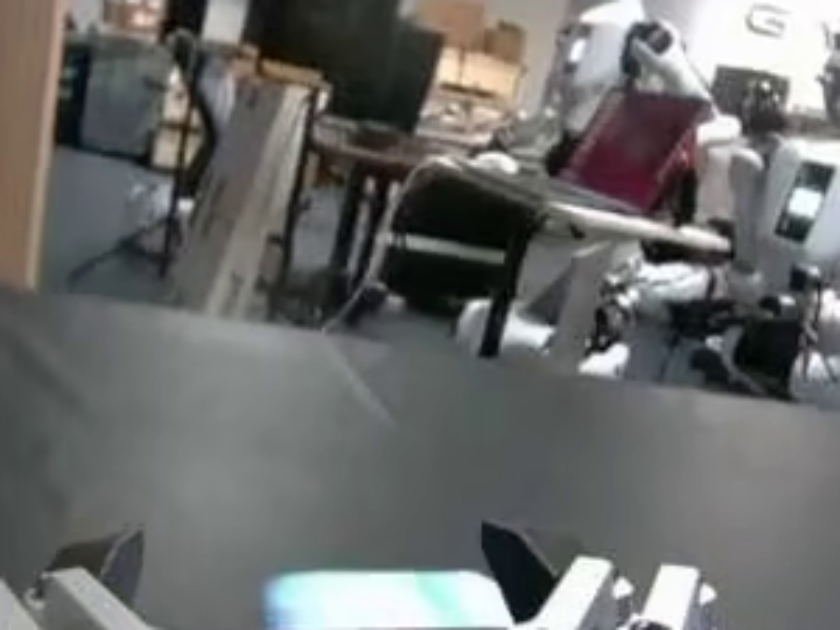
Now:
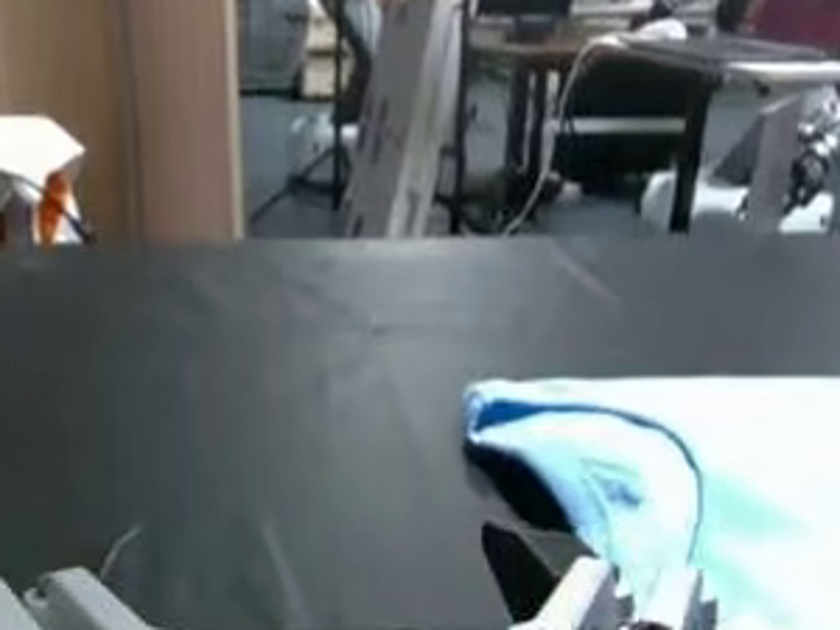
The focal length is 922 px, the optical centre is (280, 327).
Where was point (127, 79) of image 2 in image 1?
out of view
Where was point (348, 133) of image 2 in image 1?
[184, 206]
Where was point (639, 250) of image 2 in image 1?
[424, 365]
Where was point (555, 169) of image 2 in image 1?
[382, 279]
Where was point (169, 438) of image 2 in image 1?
out of view
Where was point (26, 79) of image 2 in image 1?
out of view
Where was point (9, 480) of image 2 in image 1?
out of view
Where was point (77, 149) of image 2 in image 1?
out of view
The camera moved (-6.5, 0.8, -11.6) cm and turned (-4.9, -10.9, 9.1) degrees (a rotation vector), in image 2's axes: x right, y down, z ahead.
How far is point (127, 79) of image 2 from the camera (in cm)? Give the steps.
Match in image 1: out of view, so can't triangulate
Estimated depth ≈ 197.7 cm
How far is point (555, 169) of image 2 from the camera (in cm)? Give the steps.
Match in image 1: (382, 279)
Lens distortion: small
Corrected for the turn = (382, 279) rotated by (4.9, 10.9, -9.1) degrees = (551, 165)
Shift in x = 551 - 555 = -4 px, too small to triangulate
Estimated depth ≈ 408.0 cm
